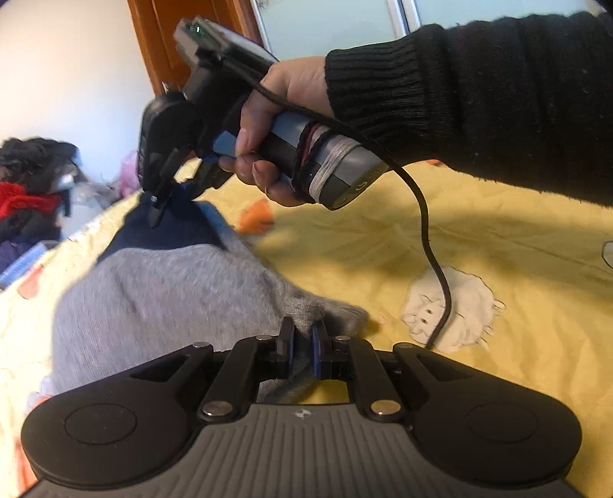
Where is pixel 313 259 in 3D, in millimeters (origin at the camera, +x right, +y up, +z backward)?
(9, -4, -233)

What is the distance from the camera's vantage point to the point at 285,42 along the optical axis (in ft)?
3.36

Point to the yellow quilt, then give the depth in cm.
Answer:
(517, 246), 18.1 cm

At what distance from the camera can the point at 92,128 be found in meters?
1.59

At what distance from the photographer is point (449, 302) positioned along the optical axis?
160mm

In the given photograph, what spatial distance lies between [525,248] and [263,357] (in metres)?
0.21

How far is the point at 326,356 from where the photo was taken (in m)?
0.10

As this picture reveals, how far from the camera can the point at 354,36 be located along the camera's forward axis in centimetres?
74.9

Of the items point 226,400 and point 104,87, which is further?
point 104,87

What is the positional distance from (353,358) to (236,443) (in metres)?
0.05

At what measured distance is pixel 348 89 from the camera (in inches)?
5.01

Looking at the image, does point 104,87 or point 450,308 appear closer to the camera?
point 450,308

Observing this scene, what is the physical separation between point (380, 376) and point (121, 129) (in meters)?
2.42

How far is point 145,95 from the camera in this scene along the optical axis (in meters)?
1.76

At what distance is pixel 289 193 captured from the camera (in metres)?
0.17

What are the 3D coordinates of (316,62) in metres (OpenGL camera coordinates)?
(0.008, 0.107, -0.134)

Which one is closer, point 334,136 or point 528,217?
point 334,136

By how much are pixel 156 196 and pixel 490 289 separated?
267mm
